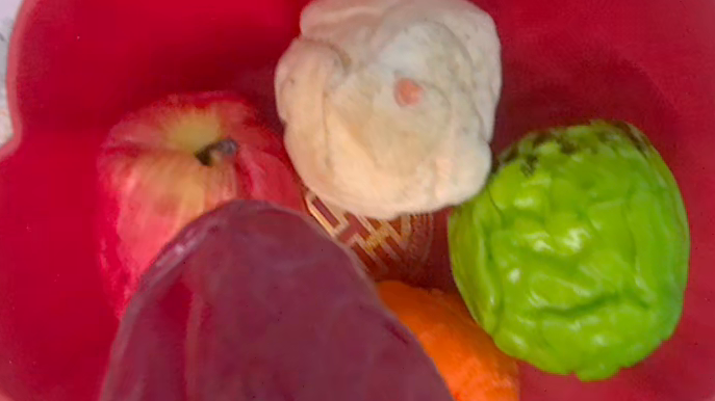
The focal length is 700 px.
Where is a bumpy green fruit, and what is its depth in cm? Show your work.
Position in the image: (571, 247)
Endpoints: (469, 305), (681, 199)
Size in pixels = √((681 − 469)² + (305 − 199)²) = 237 px
Actual size ≈ 6.5 cm
Depth = focal length × actual size / size in pixels = 700 × 6.5 / 237 = 19.2 cm
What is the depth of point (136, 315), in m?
0.091
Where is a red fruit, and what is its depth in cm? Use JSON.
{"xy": [189, 156], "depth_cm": 19.9}
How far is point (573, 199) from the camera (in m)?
0.194
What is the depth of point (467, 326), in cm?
22.6
